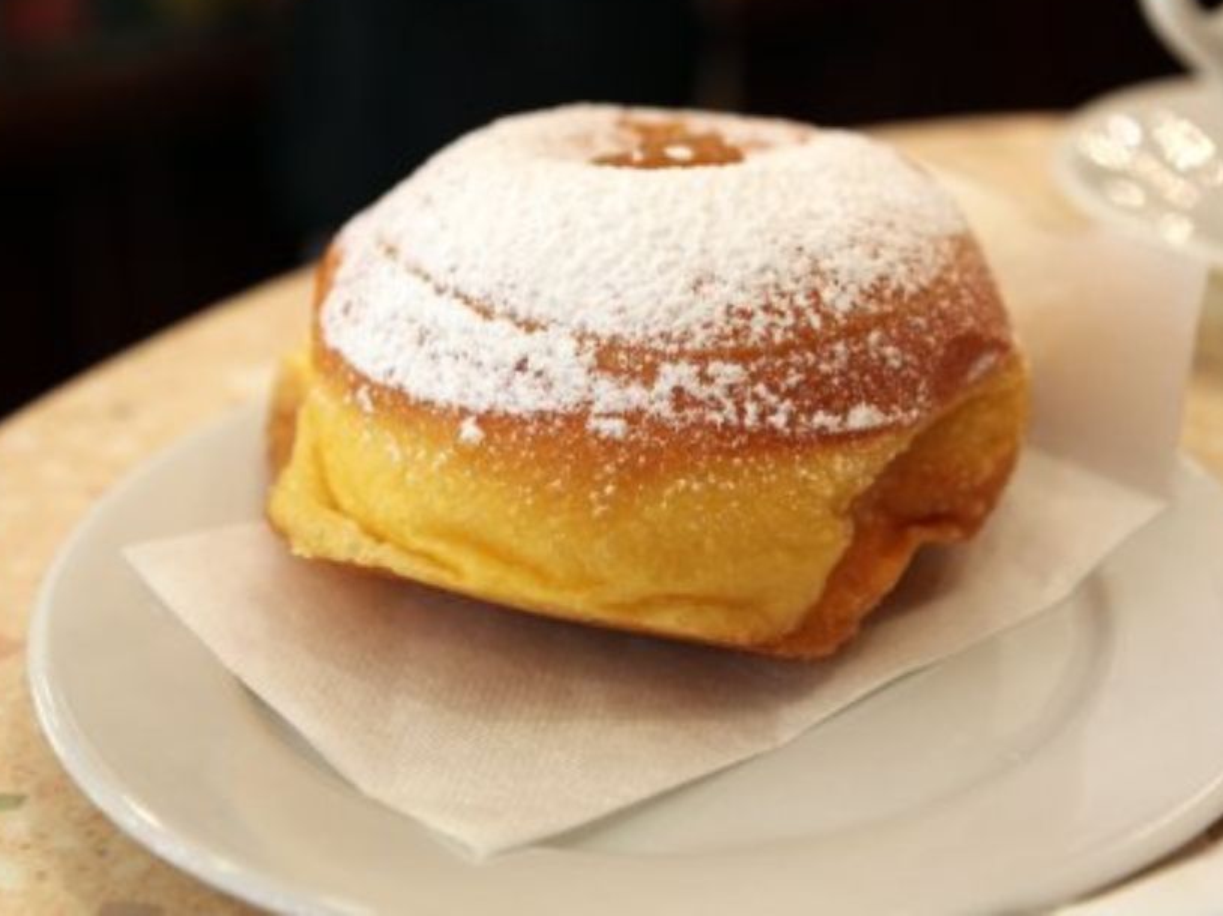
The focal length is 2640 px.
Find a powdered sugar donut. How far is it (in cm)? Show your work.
Position in the image: (652, 376)
Opposite edges: (286, 386), (1020, 365)
Apparent size = sqrt((1020 - 286)^2 + (386 - 365)^2) = 734 px
Actual size ≈ 9.7 cm
Distance = focal length * actual size / apparent size = 2640 * 9.7 / 734 = 34.9 cm
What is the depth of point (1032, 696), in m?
0.338
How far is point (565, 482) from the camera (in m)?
0.337
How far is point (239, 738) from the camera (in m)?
0.326
